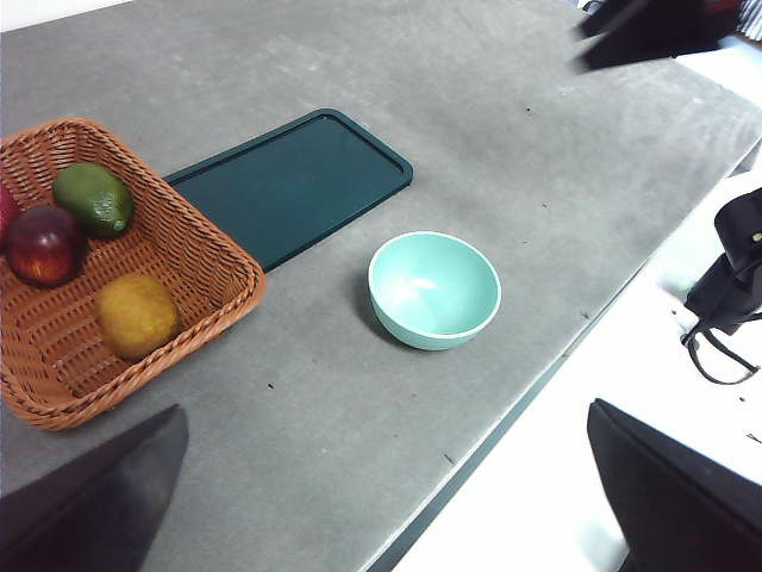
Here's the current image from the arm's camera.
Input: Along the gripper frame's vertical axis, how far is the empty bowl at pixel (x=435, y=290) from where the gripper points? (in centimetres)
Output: The gripper should go 11.9cm down.
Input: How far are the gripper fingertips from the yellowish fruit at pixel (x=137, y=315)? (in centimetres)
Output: The gap is 34.7cm.
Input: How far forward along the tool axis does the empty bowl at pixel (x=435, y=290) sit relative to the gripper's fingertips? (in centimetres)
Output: 39.1cm forward.
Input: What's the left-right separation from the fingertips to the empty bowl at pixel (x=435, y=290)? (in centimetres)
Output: 4.3cm right.
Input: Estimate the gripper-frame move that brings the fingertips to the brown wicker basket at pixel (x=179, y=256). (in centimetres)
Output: Go 19.2cm left, 7.6cm down and 36.5cm forward.
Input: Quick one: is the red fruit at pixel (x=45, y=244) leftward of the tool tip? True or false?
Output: true
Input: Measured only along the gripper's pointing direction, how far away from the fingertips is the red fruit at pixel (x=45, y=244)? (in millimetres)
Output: 313mm or so.
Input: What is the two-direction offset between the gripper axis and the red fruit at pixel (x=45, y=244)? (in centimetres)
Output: The gripper should go 27.6cm left and 5.0cm down.
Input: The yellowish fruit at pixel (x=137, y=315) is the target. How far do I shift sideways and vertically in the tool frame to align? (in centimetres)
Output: Go 19.3cm left and 9.4cm down.
